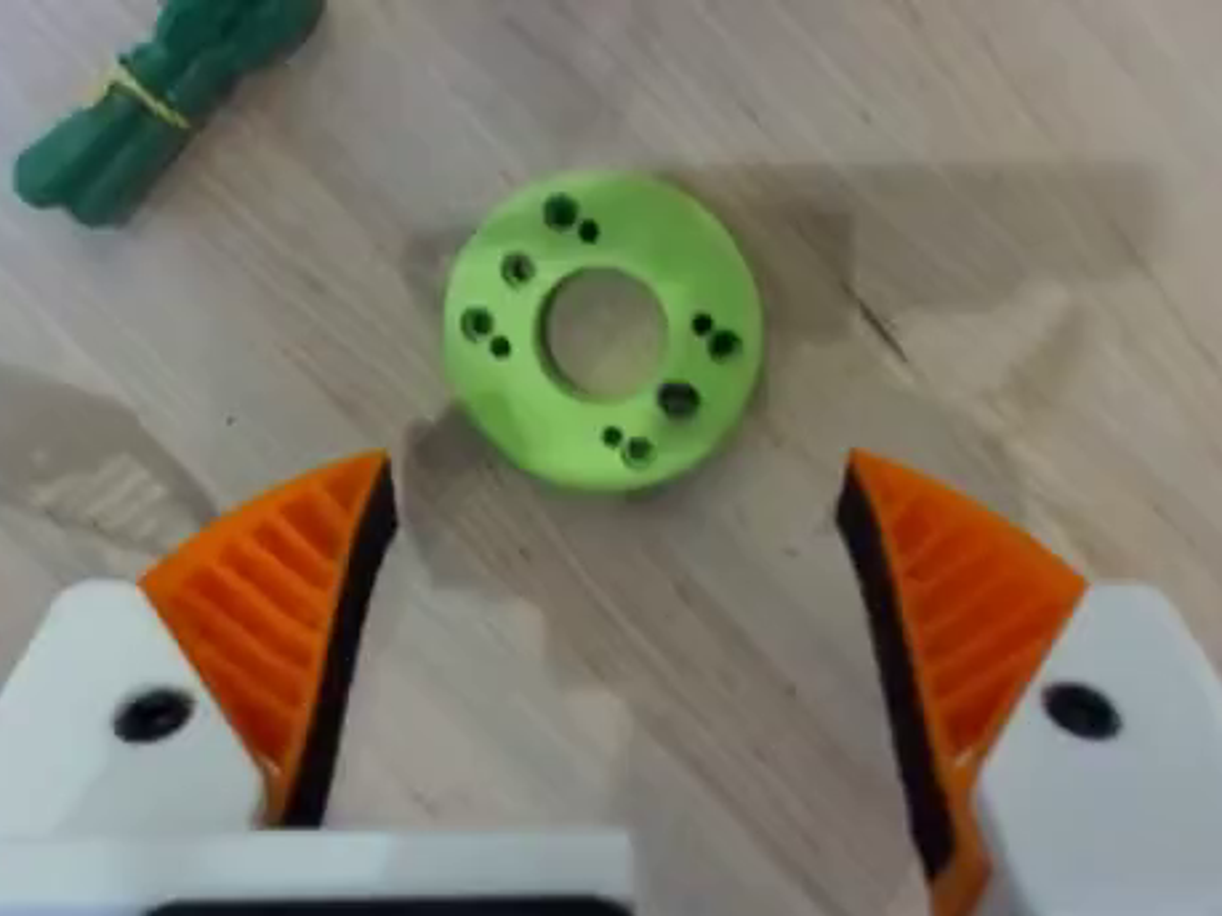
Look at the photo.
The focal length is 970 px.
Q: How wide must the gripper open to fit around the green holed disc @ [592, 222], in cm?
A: Probably around 8.7 cm.
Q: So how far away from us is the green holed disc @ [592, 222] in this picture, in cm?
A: It's roughly 26.7 cm from the lens.
